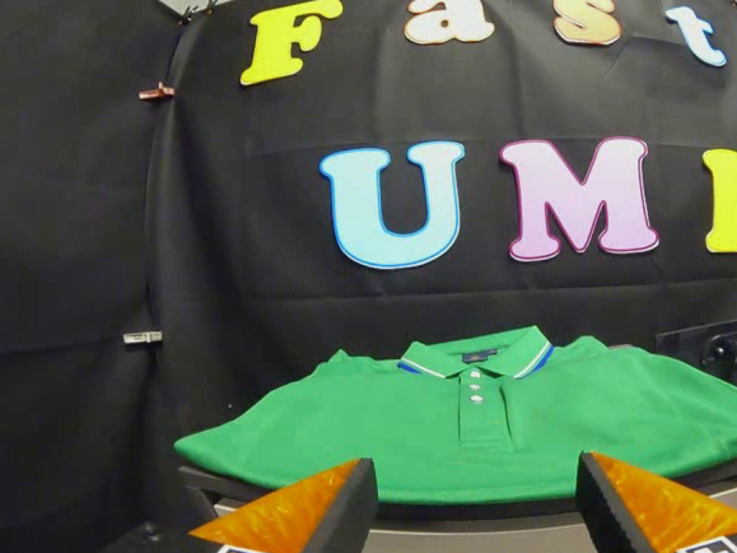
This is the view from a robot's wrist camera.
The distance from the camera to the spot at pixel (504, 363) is thirty-eight centimetres.
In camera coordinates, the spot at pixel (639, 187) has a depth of eighty-one centimetres.
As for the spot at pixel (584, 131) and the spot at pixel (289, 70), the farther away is the spot at pixel (289, 70).
